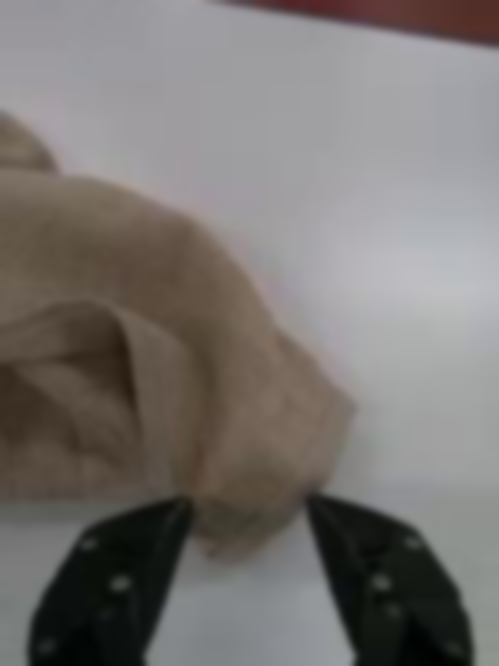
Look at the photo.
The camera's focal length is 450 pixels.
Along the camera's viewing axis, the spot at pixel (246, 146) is 32.7 cm out.
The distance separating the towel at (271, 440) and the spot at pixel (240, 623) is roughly 8.3 cm.
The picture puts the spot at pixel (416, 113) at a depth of 35.5 cm.
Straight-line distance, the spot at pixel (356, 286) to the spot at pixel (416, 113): 17.5 cm.
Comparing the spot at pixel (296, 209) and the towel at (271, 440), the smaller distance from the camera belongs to the towel at (271, 440).
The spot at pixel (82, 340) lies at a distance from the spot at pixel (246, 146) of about 20.1 cm.
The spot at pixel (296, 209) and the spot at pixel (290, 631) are 24.1 cm apart.
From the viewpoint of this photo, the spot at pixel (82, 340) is 20.1 cm away.
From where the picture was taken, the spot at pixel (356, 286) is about 28.0 cm away.
